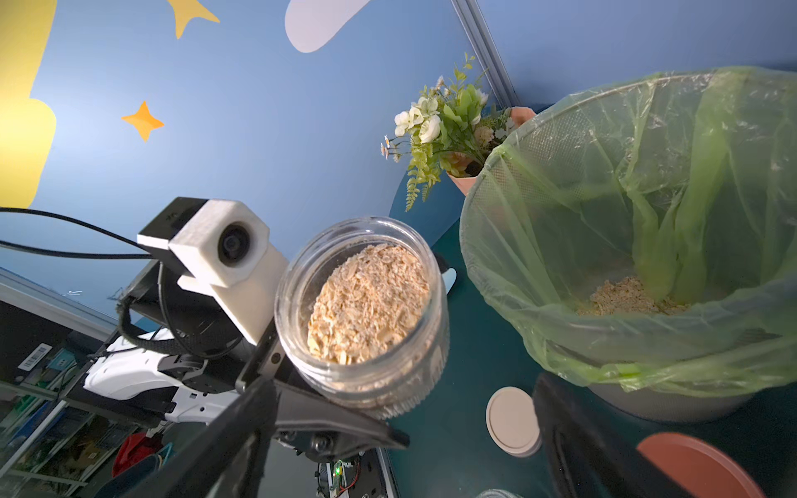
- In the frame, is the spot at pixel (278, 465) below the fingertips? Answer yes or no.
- Yes.
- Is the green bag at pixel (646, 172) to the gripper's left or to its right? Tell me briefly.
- Should be right.
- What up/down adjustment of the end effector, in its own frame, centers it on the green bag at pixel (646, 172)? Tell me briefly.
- 5 millimeters up.
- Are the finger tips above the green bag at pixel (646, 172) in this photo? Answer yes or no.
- No.
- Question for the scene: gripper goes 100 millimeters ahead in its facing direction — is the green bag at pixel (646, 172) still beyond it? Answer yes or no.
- Yes.
